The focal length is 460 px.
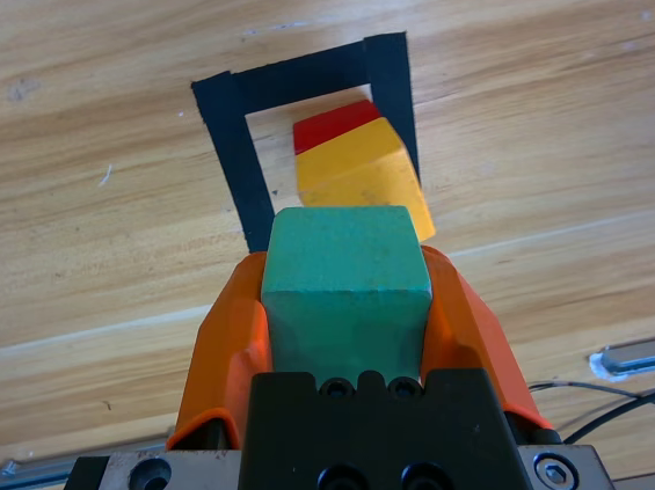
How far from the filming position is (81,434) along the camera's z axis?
340 mm

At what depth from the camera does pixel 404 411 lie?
0.241 feet

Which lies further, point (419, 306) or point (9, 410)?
point (9, 410)

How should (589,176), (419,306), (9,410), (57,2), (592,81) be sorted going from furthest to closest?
1. (9,410)
2. (589,176)
3. (592,81)
4. (57,2)
5. (419,306)

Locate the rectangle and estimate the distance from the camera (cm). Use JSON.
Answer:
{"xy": [228, 136], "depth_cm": 22.6}

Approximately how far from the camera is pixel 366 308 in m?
0.12

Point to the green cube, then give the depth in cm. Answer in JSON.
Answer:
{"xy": [344, 287], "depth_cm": 11.2}

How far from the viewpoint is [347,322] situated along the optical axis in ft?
0.38

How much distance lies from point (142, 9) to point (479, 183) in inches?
7.41

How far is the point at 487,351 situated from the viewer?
9.7cm

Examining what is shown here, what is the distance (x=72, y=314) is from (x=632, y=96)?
1.112ft

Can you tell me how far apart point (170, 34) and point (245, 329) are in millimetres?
156

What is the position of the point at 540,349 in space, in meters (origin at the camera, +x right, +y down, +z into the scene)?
(0.153, 0.075, 0.332)

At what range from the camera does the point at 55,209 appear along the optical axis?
23.9 centimetres

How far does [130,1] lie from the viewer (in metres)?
0.19

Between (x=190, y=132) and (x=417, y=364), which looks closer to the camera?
(x=417, y=364)

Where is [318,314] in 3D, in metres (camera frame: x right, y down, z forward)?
(-0.002, 0.018, 0.115)

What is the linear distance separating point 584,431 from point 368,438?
0.39 metres

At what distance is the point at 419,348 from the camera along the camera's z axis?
123mm
